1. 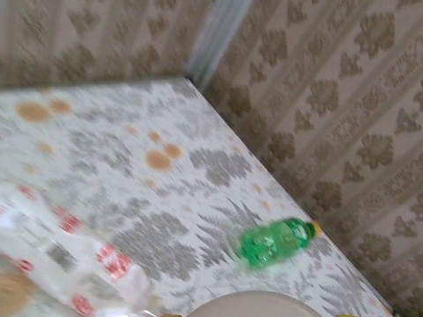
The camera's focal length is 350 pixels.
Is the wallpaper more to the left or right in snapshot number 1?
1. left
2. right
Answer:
2.
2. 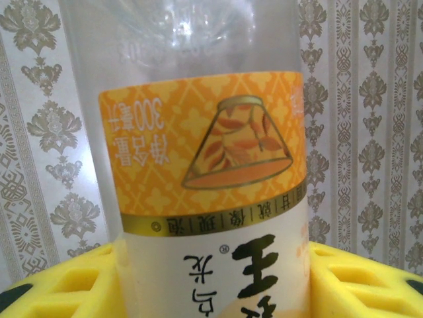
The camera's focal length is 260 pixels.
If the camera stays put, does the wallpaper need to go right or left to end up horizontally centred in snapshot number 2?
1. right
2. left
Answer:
2.
